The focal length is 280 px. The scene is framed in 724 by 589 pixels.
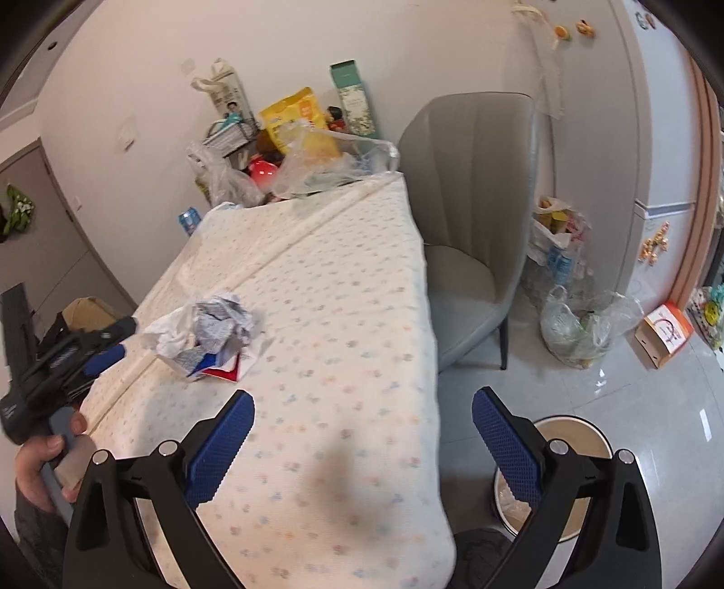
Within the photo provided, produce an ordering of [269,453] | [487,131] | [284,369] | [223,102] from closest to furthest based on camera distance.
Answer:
[269,453] < [284,369] < [487,131] < [223,102]

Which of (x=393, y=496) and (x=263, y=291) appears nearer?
(x=393, y=496)

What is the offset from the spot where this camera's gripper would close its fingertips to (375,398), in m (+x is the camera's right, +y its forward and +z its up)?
(0.009, 0.078, -0.031)

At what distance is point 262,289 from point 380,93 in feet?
2.860

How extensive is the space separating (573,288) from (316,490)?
1.072 m

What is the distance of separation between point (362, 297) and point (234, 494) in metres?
0.230

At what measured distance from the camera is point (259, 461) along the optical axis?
0.633 ft

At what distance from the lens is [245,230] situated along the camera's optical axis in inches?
22.76

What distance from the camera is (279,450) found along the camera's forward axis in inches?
7.72

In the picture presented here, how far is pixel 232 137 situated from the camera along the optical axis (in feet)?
2.496

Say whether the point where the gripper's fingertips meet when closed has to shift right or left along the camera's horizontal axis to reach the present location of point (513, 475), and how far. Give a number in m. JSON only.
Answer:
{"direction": "right", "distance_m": 0.047}

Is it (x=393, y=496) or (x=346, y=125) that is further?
(x=346, y=125)

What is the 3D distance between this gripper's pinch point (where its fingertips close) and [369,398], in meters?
0.086

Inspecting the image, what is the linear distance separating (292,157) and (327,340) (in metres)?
0.340

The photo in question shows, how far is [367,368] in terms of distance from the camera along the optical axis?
0.230 meters

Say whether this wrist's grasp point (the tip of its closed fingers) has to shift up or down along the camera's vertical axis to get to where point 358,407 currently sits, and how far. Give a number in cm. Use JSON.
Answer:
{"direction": "down", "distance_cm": 3.8}

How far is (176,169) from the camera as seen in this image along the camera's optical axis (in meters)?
0.945

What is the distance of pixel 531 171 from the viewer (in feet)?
1.330

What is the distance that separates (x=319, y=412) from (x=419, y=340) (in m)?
0.106

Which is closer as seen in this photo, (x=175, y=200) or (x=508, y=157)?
(x=508, y=157)

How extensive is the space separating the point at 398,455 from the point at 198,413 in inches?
8.63

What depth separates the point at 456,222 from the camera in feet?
2.467

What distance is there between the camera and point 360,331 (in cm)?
26.3

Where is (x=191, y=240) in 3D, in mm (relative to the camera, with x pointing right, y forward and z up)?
(-449, 616, 184)

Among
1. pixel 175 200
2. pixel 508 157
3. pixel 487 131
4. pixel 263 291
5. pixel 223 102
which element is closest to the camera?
pixel 263 291

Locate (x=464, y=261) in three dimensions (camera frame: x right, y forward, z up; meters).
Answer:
(0.292, 0.749, 0.141)

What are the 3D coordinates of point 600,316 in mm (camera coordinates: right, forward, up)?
(781, 663, -18)
